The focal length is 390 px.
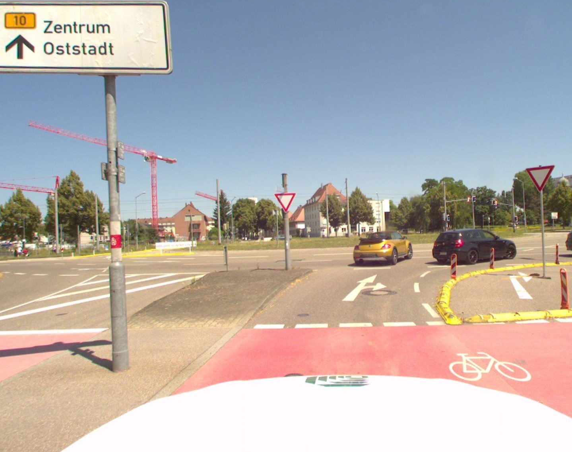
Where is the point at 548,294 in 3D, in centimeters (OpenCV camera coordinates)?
(570, 146, 771)

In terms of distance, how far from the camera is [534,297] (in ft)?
24.3

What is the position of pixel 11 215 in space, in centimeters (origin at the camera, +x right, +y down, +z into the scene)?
(-4929, -181, 7708)

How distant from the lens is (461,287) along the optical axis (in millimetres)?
9197

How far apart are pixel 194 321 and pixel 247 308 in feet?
3.47

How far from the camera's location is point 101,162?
15.4 ft

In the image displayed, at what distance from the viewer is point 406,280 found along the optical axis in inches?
422

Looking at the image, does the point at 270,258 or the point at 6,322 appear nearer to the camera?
the point at 6,322

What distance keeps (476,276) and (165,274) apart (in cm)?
1264

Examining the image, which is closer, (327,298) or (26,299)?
(327,298)

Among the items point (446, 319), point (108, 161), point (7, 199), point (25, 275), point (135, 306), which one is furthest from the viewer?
point (7, 199)

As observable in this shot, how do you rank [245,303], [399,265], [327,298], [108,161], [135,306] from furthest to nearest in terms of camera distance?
[399,265] → [135,306] → [327,298] → [245,303] → [108,161]

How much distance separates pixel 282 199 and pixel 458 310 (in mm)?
9124

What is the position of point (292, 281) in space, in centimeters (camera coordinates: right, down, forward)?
(27, 166, 1159)

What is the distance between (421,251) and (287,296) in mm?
15093

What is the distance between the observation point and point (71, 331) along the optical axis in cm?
712

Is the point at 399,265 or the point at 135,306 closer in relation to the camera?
the point at 135,306

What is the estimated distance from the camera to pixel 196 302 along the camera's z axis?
8415 mm

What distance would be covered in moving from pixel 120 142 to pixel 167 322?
139 inches

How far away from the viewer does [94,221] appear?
2940 inches

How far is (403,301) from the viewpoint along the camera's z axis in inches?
305

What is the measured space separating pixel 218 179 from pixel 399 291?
44679mm

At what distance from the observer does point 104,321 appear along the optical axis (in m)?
7.79
